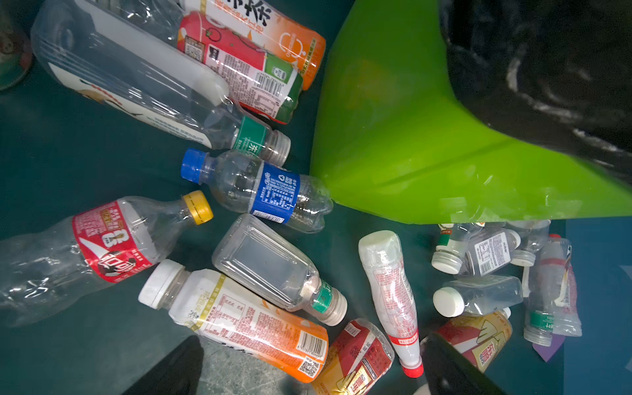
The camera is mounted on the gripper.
### Find the distance between the yellow-cap bottle located at 112,239 and the camera. No need to be exact. Reply in plain English.
The z-distance from the camera to the yellow-cap bottle located at 112,239 is 17 cm.

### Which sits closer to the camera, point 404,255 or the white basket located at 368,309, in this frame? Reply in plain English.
I can't tell, because I don't see any white basket.

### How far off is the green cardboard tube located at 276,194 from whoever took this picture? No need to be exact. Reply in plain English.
I can't find the green cardboard tube in this picture.

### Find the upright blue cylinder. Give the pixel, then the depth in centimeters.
I can't see the upright blue cylinder here.

### Give a pixel on the blue-cap bottle, and its distance along the optical axis in centimeters.
256,191, 22 cm

